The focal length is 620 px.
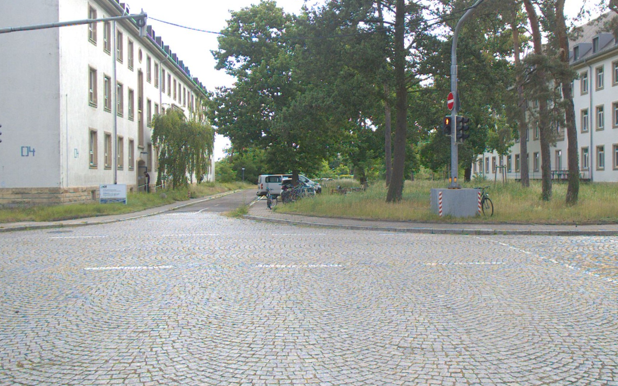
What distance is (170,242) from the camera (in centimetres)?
1545

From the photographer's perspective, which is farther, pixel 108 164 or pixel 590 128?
pixel 590 128

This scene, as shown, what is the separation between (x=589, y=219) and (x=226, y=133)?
25.2m

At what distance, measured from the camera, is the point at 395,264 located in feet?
36.5

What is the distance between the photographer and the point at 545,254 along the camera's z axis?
12.2 meters

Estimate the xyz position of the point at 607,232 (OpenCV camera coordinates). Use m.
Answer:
(8.59, 1.08, 17.57)

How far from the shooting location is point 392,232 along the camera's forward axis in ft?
61.4

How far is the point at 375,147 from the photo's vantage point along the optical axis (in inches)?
2514

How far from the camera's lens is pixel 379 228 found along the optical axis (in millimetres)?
19776

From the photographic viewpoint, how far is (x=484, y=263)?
1117 centimetres

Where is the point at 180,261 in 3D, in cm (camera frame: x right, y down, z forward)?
(-242, 124, 1189)

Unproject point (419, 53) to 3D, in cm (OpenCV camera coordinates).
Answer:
(444, -531, 2456)

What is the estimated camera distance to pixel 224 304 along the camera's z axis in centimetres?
771

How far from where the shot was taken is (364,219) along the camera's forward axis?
22.1 metres

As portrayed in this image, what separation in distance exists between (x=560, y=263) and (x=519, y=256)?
120cm

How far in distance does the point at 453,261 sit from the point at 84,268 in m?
6.64

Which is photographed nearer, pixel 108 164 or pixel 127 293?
pixel 127 293

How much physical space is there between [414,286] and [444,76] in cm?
1830

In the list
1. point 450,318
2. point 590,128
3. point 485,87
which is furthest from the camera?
point 590,128

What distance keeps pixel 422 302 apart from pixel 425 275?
2.14 metres

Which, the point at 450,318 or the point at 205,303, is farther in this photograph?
the point at 205,303

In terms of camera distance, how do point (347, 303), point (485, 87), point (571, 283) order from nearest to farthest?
point (347, 303), point (571, 283), point (485, 87)

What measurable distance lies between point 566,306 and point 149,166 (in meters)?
47.7
